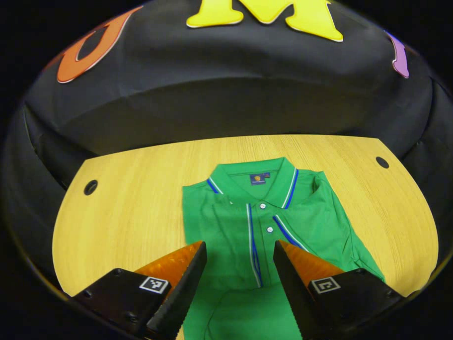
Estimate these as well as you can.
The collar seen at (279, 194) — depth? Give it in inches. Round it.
It's 10 in away.
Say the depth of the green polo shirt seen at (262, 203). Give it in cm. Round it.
Somewhere near 26 cm.
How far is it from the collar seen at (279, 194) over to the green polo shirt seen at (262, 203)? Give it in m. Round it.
About 0.04 m.
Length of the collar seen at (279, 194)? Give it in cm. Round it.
Somewhere around 16 cm.
